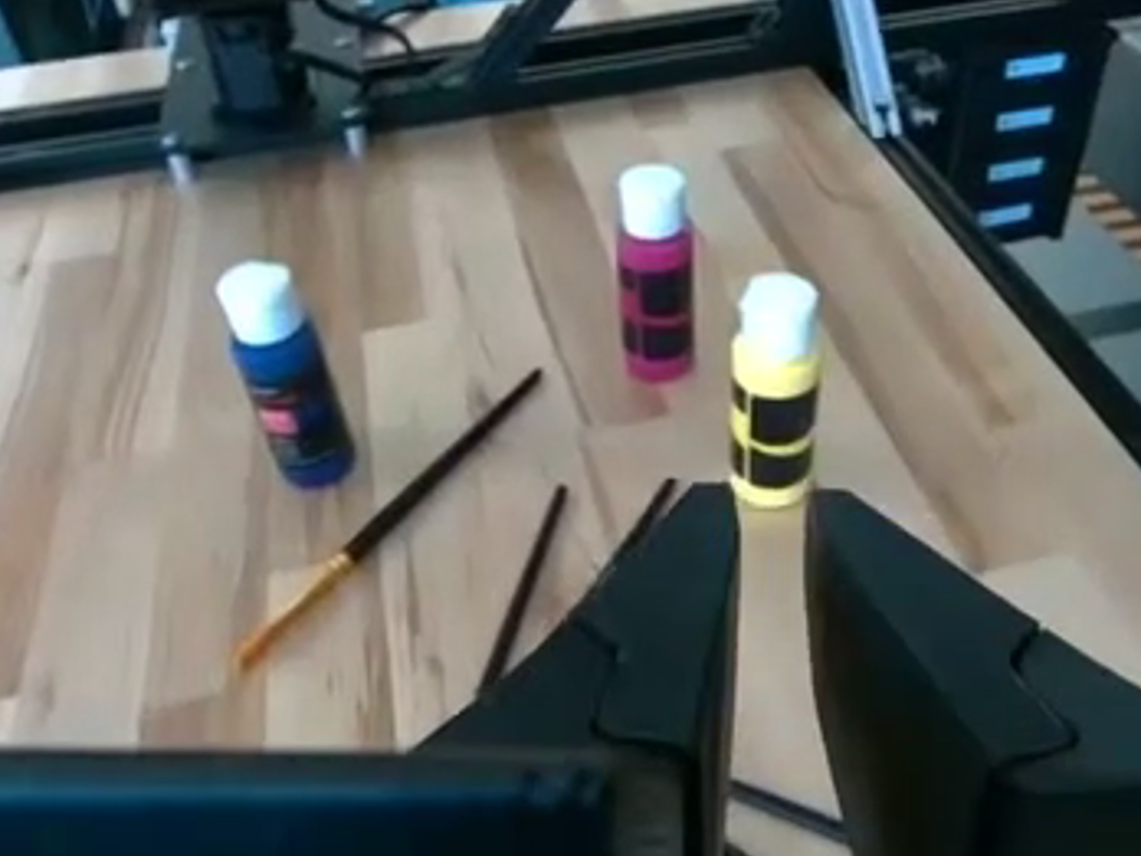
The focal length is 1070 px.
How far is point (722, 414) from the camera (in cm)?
47.8
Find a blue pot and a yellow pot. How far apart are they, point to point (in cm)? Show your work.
Blue pot: pixel (286, 375), depth ≈ 40.9 cm
Yellow pot: pixel (775, 388), depth ≈ 39.1 cm
Gap across the image ≈ 18.6 cm
Depth gap = 40.9 − 39.1 = 1.8 cm
Straight-line distance = √(gap across the image² + depth gap²) = √(18.6² + 1.8²) = 18.7 cm
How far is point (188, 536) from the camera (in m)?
0.434
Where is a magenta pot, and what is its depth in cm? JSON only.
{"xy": [654, 273], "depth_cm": 45.3}
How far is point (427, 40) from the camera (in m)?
0.747
